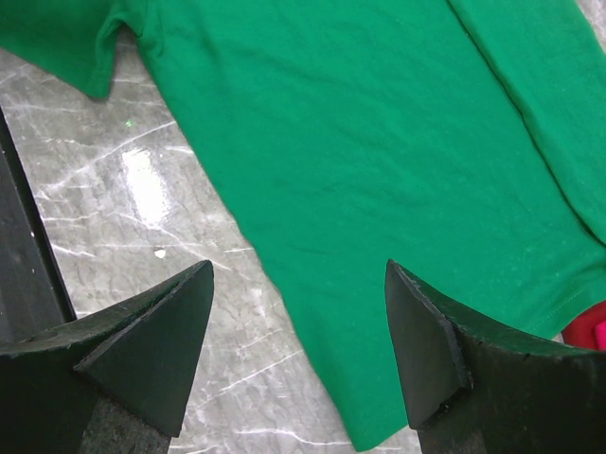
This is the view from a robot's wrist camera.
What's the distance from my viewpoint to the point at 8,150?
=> Its depth is about 277 mm.
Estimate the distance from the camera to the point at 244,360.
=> About 287 mm.
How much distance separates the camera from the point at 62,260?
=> I'd say 276 mm.
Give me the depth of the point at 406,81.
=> I'd estimate 314 mm.
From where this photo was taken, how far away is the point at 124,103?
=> The point at 124,103 sits about 289 mm away.
